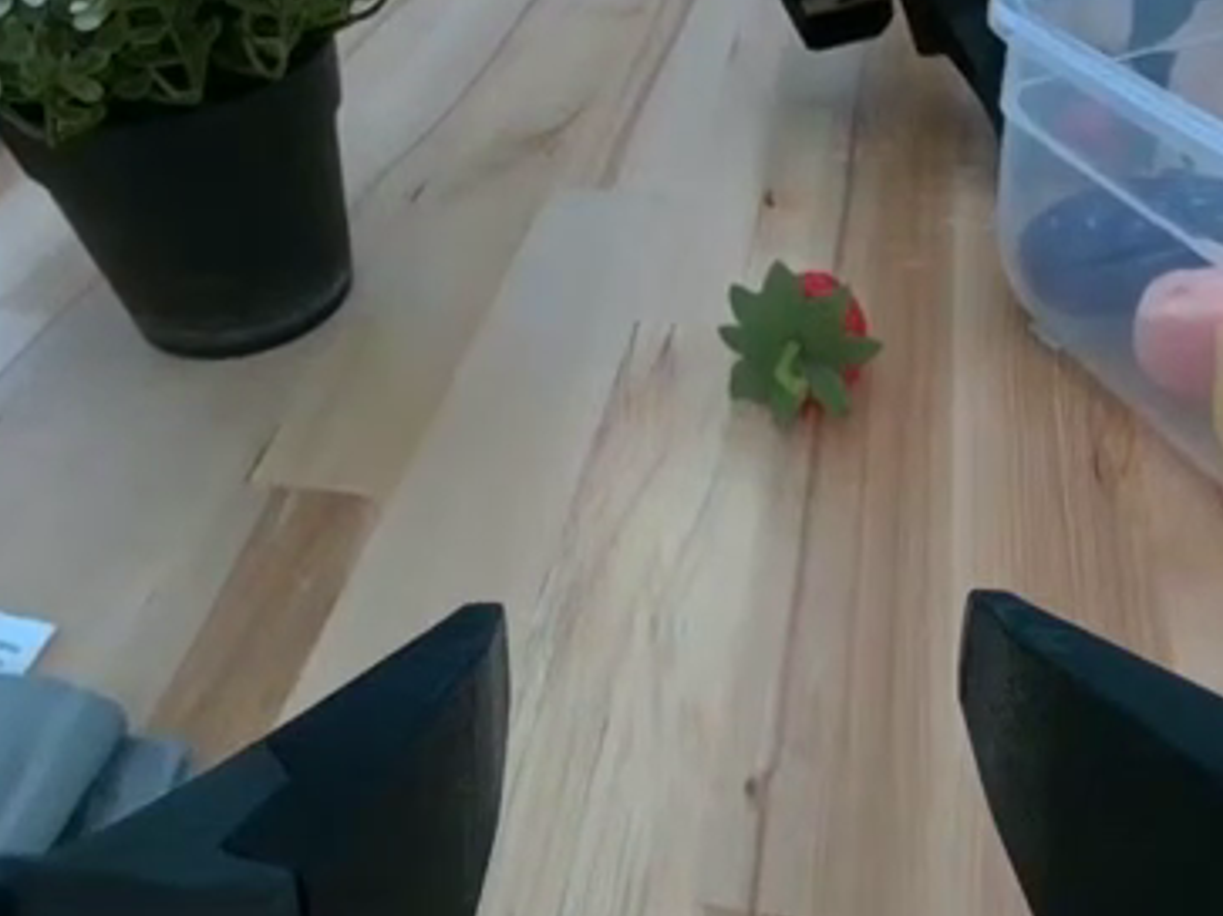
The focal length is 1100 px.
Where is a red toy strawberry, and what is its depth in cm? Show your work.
Position in the image: (800, 341)
Opposite edges: (735, 351), (867, 329)
Apparent size = √((867 − 735)² + (351 − 329)²) = 134 px
Real size ≈ 3.3 cm
Distance = focal length × real size / apparent size = 1100 × 3.3 / 134 = 27.1 cm
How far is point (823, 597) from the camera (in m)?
0.235
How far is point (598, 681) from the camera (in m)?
0.222
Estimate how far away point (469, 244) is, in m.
0.346
